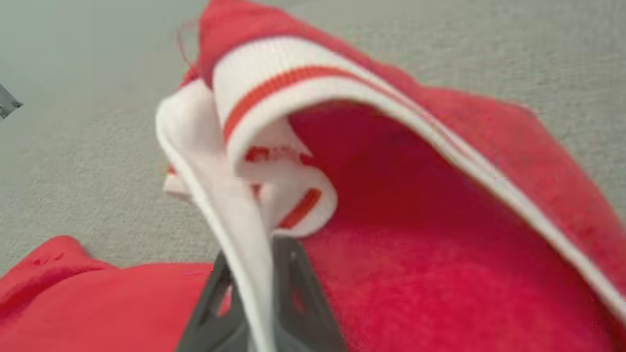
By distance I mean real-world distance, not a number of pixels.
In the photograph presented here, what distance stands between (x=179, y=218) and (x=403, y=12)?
190 mm

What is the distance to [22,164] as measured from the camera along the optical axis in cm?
41.9

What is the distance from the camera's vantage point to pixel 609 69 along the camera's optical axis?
0.21 metres

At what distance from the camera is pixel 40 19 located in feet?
2.70

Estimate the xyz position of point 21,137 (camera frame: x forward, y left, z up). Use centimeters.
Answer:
(47.4, 30.8, 4.2)

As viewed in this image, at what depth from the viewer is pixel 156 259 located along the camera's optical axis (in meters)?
0.24

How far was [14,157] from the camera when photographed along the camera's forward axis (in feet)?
1.44

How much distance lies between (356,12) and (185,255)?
0.21m

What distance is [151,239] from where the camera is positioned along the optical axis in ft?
0.84

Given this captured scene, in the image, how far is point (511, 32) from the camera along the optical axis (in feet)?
0.85

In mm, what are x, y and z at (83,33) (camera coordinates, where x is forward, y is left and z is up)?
(834, 412, 258)

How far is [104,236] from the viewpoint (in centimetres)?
27.8

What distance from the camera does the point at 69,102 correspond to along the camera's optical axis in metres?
0.48

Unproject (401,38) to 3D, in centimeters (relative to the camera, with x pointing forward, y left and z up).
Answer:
(29.7, -5.0, 8.0)
